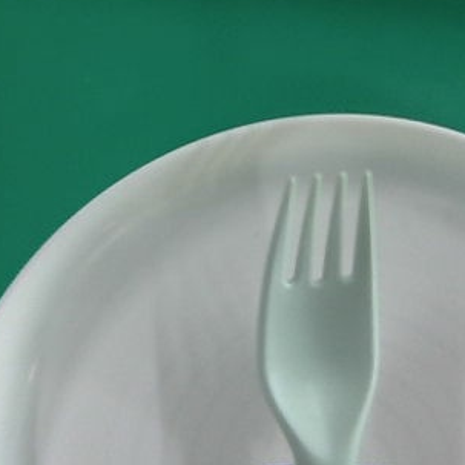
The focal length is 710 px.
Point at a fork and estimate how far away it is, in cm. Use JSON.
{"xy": [316, 324], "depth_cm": 15.6}
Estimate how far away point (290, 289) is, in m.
0.160
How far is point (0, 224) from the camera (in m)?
0.183
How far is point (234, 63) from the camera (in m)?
0.187
